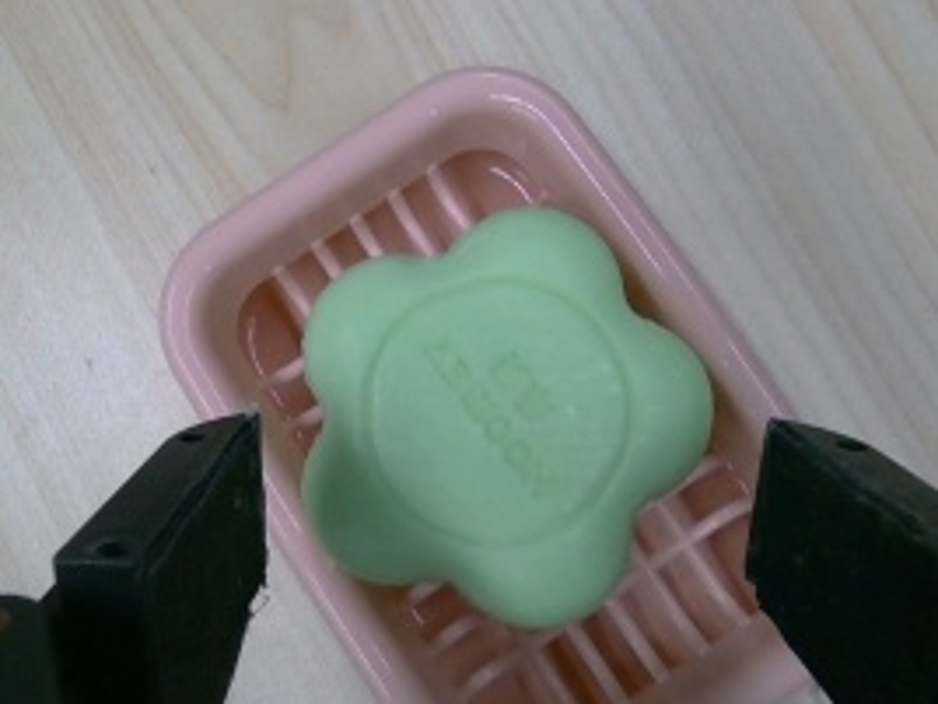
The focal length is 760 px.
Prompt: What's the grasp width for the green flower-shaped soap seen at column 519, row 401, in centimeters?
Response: Around 5.8 centimeters across.

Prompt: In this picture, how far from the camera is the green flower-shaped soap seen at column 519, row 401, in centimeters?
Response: Estimated at 11.2 centimeters.

